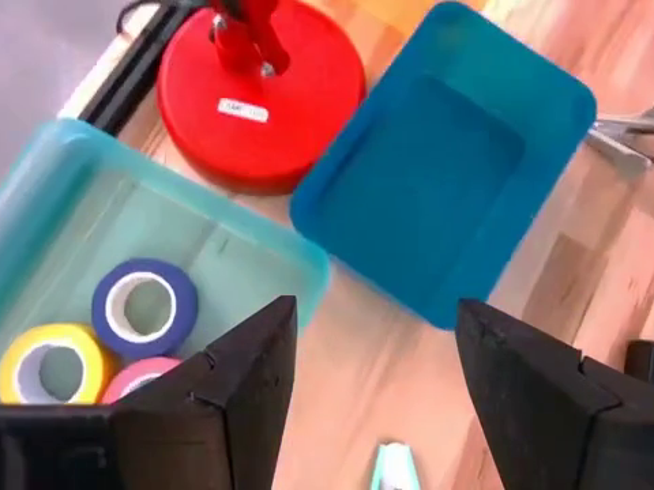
how much distance between gripper fingers and the teal bin located at (93, 208)
=> 10.6 inches
Is it a move to the right to line the TCP up with the yellow roll located at (19, 385)?
=> no
Along the approach direction, how far must the gripper still advance to reach the yellow roll located at (19, 385)?
=> 4.7 inches
